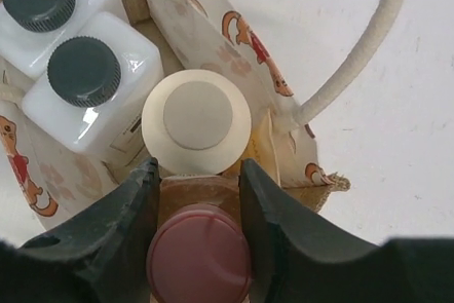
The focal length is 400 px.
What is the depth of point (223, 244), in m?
0.108
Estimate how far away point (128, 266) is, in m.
0.086
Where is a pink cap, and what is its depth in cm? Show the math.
Pixel: (197, 259)
Edge pixels: (147, 263), (250, 263)
Apparent size = 250 - 147 = 103 px
Actual size: about 2.8 cm
Depth = focal length * actual size / apparent size = 400 * 2.8 / 103 = 10.9 cm
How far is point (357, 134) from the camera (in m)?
0.385
